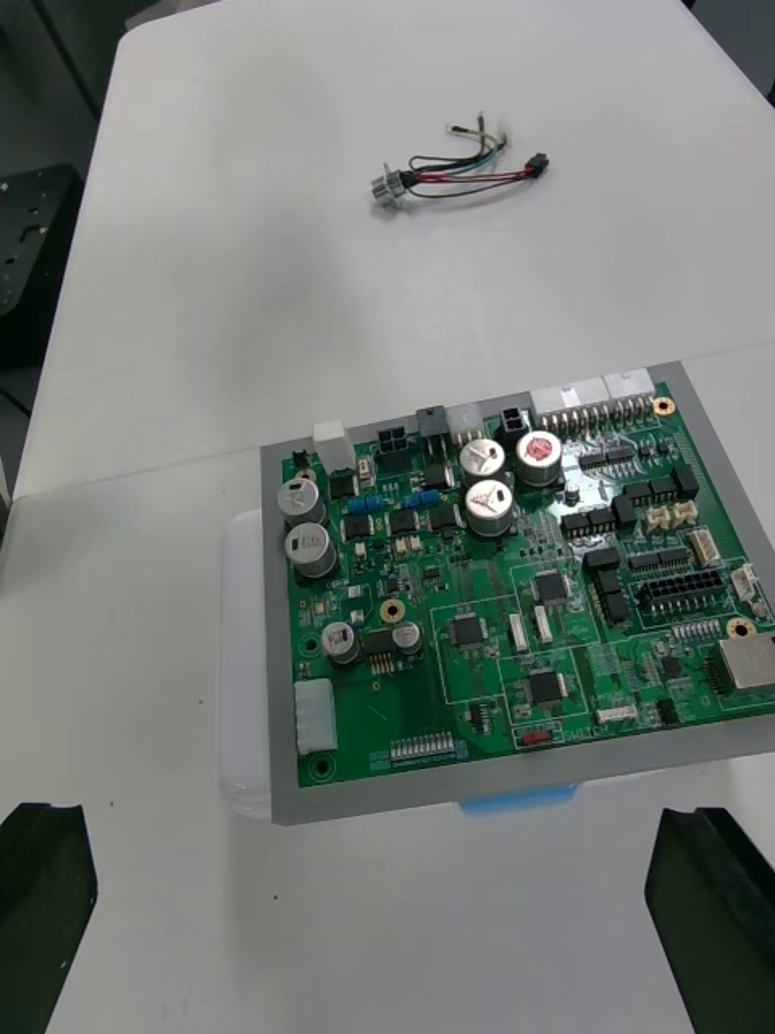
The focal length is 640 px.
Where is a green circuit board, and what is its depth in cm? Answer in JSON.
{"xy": [483, 666], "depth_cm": 22.9}
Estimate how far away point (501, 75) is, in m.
0.71
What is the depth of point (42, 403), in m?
0.55
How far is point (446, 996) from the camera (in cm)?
29.1
